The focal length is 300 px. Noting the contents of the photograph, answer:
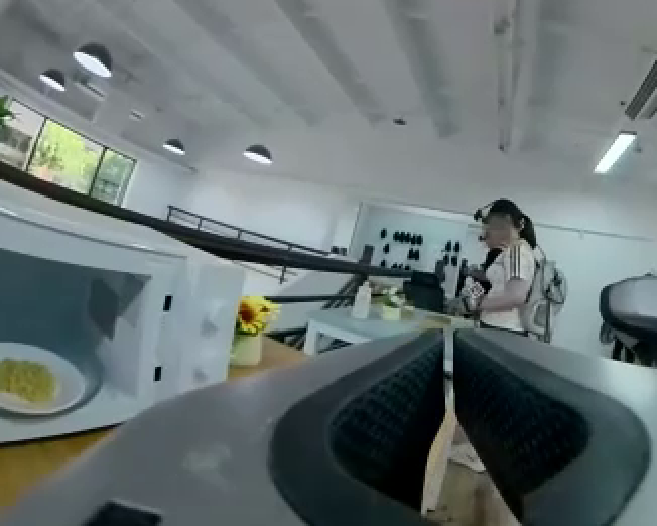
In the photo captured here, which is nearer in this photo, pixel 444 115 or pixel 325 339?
pixel 325 339

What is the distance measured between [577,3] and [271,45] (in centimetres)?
407.8

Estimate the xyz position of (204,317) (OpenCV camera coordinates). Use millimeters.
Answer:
(-178, 80, 466)

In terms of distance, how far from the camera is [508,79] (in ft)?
8.281

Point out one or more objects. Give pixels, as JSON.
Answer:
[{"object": "plate", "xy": [25, 373]}]

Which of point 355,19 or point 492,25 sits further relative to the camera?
point 355,19

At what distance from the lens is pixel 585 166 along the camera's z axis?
3626 millimetres

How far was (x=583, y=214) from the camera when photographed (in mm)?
3692

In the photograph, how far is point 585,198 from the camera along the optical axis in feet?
12.013

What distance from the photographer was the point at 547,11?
5.083 ft

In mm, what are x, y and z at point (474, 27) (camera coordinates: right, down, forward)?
(1350, -2402, 2250)

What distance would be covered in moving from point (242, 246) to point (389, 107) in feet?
14.788

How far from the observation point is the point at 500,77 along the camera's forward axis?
2.552m

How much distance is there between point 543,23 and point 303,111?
468.8 centimetres

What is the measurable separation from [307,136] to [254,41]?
7.983ft

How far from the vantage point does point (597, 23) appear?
4.475 feet

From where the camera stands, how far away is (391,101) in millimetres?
4478
